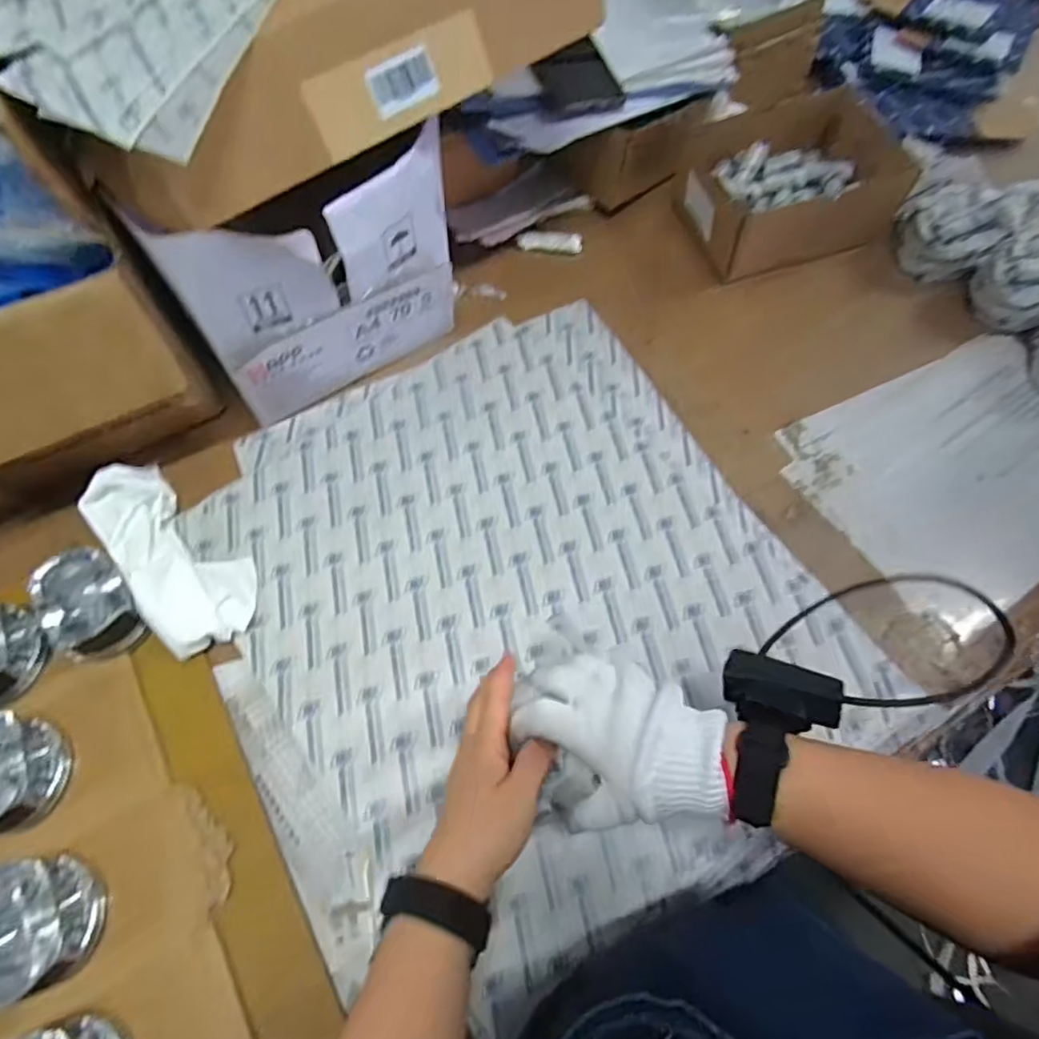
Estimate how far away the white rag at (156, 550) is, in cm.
53.4
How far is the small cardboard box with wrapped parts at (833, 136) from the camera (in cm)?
69.4
